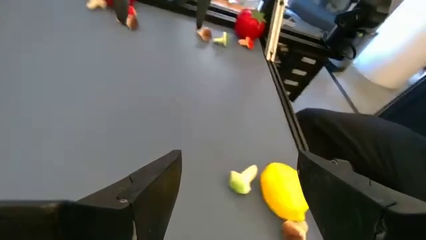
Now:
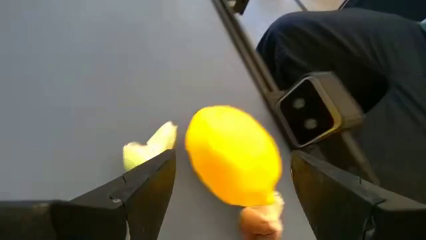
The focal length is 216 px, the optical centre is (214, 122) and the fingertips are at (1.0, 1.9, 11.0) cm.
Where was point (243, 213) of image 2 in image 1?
[285, 223]
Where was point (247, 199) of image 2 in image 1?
[290, 214]
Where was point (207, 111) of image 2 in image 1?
[274, 165]
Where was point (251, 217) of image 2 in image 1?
[289, 228]
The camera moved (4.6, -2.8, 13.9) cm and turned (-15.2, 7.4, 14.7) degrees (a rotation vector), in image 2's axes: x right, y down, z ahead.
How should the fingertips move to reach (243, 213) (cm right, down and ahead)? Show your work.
In image 1: (285, 223)
Lens distortion: small
With the camera's turn undone = (285, 223) rotated by (15.2, -7.4, -14.7) degrees = (265, 143)
Parallax in y = 143 - 213 = -70 px
Pixels from centre = 143 - 122 = 21 px
Depth = (focal length * move down - pixels from centre * move ahead) / parallax = (216 * (-2.8) - 21 * 13.9) / (-70) = (-604.8 - 291.9) / (-70) = -896.7 / (-70) = 12.8 cm
Right of the camera = (x - centre x) * depth / focal length = (243 - 214) * 12.8 / 216 = 1.7 cm
Down from the camera = (y - centre y) * depth / focal length = (213 - 122) * 12.8 / 216 = 5.4 cm
Offset = (right, down, depth) - fingertips = (1.7, 5.4, 12.8) - (1.0, 1.9, 11.0) = (0.7, 3.5, 1.8) cm
If I closed now, would that point be between the fingertips? no
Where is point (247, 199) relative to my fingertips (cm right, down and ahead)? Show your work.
In image 1: (290, 214)
Lens distortion: small
With the camera's turn undone = (290, 214) rotated by (15.2, -7.4, -14.7) degrees = (268, 134)
Parallax in y = 134 - 199 = -65 px
Pixels from centre = 134 - 122 = 12 px
Depth = (focal length * move down - pixels from centre * move ahead) / parallax = (216 * (-2.8) - 12 * 13.9) / (-65) = (-604.8 - 166.8) / (-65) = -771.6 / (-65) = 11.9 cm
Right of the camera = (x - centre x) * depth / focal length = (247 - 214) * 11.9 / 216 = 1.8 cm
Down from the camera = (y - centre y) * depth / focal length = (199 - 122) * 11.9 / 216 = 4.2 cm
Offset = (right, down, depth) - fingertips = (1.8, 4.2, 11.9) - (1.0, 1.9, 11.0) = (0.8, 2.3, 0.9) cm
If I closed now, would that point be between the fingertips? no
